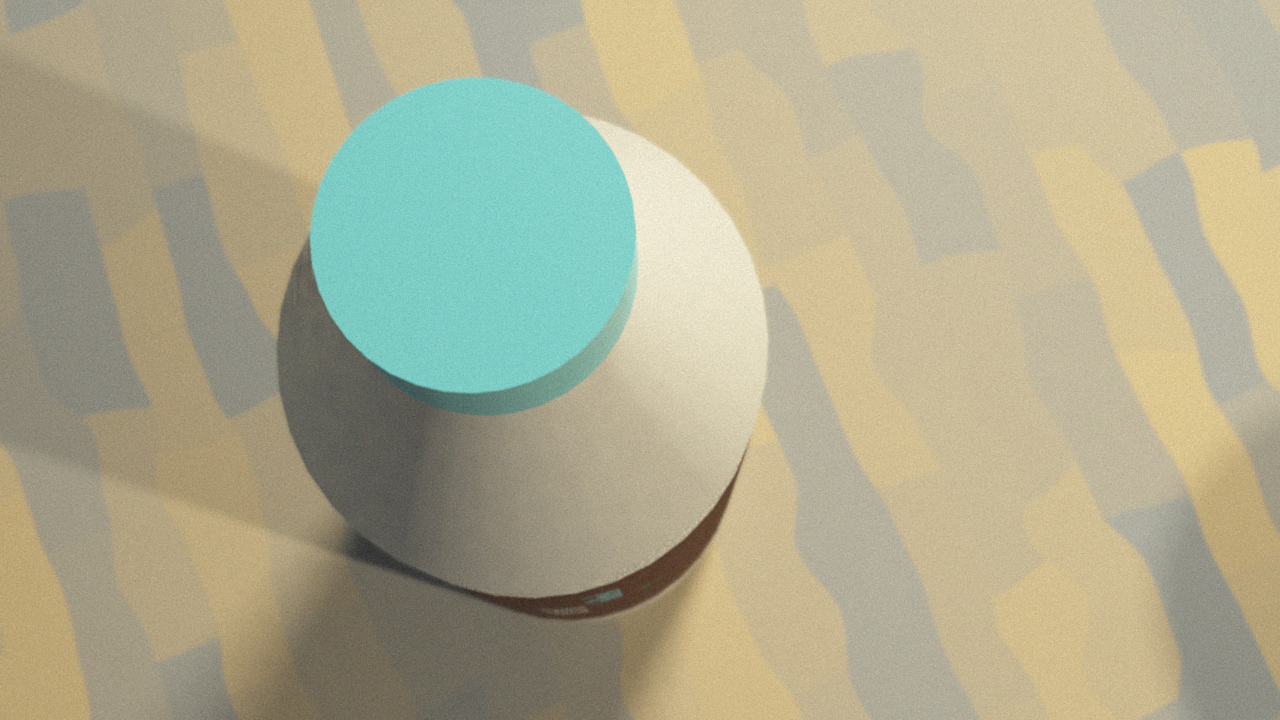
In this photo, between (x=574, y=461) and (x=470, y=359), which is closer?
(x=470, y=359)

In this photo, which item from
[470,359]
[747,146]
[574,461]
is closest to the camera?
[470,359]

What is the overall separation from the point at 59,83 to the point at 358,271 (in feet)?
0.682

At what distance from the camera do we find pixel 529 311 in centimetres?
14.8

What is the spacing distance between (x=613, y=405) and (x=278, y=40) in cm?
18.7

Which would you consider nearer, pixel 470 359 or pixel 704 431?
pixel 470 359

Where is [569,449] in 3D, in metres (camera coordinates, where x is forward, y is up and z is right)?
(0.173, -0.009, -0.007)

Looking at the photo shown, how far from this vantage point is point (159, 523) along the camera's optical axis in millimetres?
312

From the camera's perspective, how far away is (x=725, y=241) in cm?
19.6

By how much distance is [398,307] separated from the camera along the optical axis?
149mm

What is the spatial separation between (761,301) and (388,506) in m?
0.051

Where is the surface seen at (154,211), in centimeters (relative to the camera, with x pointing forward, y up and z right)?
(32.4, 2.9, -9.6)

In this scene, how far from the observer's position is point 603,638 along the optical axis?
307 millimetres

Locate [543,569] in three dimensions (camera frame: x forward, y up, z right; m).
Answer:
(0.190, -0.024, -0.011)

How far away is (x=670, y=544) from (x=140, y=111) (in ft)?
0.586

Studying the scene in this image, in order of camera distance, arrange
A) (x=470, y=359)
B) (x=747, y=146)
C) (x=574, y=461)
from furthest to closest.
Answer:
(x=747, y=146), (x=574, y=461), (x=470, y=359)

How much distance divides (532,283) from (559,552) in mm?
49

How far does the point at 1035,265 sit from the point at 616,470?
0.536 feet

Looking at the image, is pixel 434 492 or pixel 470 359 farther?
pixel 434 492

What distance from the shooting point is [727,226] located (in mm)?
199

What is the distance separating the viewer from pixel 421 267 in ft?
0.490

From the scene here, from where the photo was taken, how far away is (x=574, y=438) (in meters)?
0.172

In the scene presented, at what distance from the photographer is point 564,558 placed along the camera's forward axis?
7.44 inches
